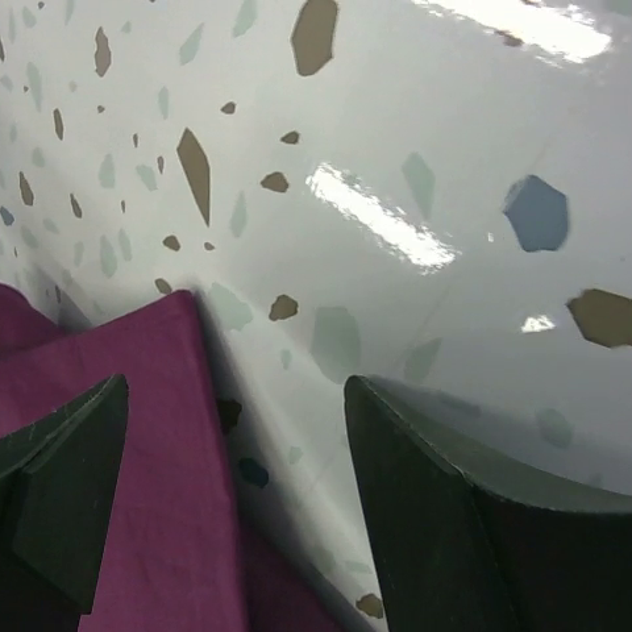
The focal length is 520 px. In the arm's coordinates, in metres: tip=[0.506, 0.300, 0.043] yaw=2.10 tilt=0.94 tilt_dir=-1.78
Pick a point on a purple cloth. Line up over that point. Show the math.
Purple cloth: at (173, 566)
Going straight down, the gripper lands at: (295, 362)
Offset right in the image ~ -0.026 m
Offset up in the image ~ -0.078 m
Image right, in the arm's axes = (cos(yaw), sin(yaw)) = (cos(2.10), sin(2.10)) = (-0.505, 0.863)
Image up, in the arm's axes = (-sin(yaw), cos(yaw)) = (-0.863, -0.505)
Move = offset right * image right + offset up * image up = -0.026 * (-0.505, 0.863) + (-0.078) * (-0.863, -0.505) = (0.080, 0.017) m
Target = tip + move = (0.506, 0.300) + (0.080, 0.017) = (0.586, 0.317) m
Length of the move = sqrt(0.080**2 + 0.017**2) = 0.082 m
Lined up to begin with (within 0.02 m)? 0.082 >= 0.02, so no
